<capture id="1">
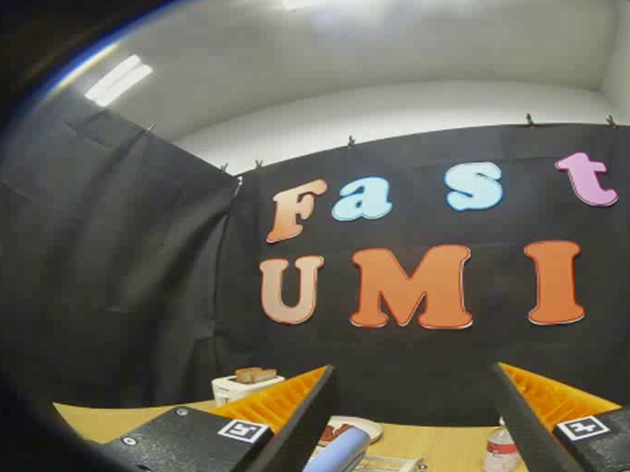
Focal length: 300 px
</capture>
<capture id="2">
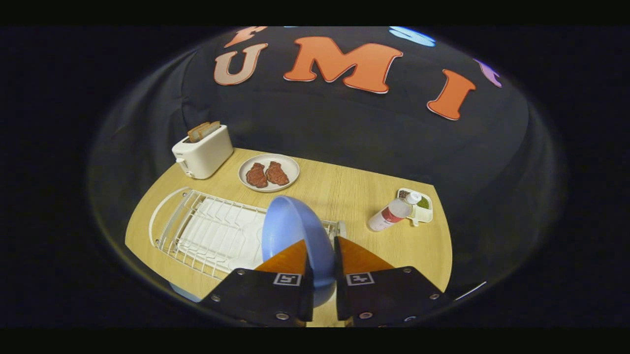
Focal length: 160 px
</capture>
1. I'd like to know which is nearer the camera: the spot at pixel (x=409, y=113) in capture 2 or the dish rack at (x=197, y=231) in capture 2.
dish rack at (x=197, y=231) in capture 2
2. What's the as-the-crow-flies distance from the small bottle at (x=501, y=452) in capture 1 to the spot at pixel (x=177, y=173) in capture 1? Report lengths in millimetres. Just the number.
1390
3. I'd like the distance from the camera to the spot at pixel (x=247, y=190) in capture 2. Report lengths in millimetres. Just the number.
435
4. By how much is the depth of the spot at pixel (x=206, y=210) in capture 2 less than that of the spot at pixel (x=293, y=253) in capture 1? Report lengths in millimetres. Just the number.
676
